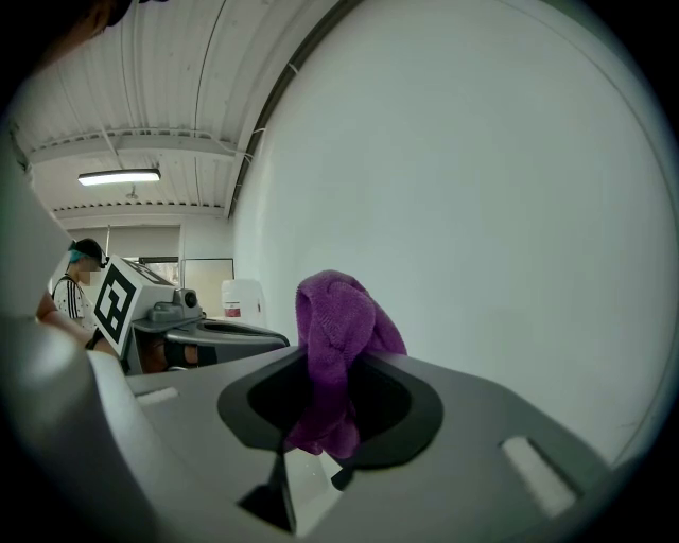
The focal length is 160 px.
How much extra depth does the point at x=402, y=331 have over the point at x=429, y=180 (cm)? 5.6
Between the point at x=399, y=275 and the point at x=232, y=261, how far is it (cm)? 326.0
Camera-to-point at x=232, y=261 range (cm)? 273.2
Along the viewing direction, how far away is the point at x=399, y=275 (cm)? 29.2
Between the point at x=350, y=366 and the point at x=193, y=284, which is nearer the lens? point at x=350, y=366
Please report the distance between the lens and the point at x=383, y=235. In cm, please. 31.5
